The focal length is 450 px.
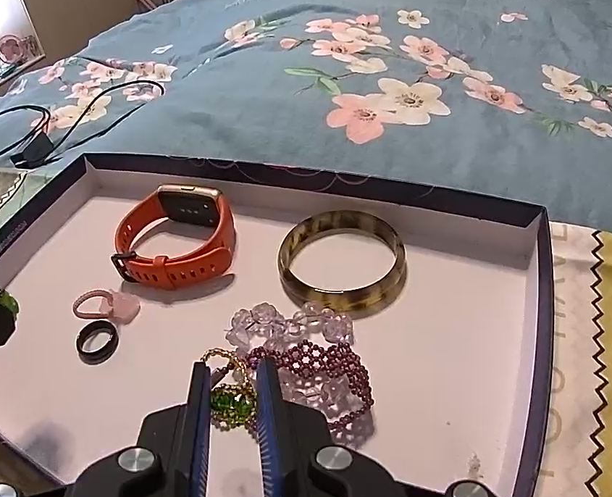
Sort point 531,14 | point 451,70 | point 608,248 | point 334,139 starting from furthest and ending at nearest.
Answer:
point 531,14 → point 451,70 → point 334,139 → point 608,248

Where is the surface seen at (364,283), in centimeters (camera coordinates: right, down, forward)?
(2.8, 1.6, 20.8)

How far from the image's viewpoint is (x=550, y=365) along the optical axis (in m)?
0.134

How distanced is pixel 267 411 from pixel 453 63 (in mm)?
644

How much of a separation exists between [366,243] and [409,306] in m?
0.045

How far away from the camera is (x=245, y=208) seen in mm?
256

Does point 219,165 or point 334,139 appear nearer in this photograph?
point 219,165

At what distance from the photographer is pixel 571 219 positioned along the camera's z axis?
0.331 m

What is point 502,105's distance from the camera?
48.9cm

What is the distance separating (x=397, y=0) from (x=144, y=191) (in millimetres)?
744

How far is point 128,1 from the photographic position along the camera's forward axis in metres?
2.378

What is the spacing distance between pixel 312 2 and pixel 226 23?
20.5 cm

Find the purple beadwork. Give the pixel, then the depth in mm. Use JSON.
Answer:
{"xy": [329, 377], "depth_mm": 164}

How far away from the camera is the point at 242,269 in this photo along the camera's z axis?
22.5cm

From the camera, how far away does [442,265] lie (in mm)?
212

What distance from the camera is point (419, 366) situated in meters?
0.174

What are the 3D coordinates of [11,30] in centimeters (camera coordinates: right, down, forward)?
(-159.8, -128.2, 188.6)

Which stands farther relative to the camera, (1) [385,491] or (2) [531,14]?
(2) [531,14]
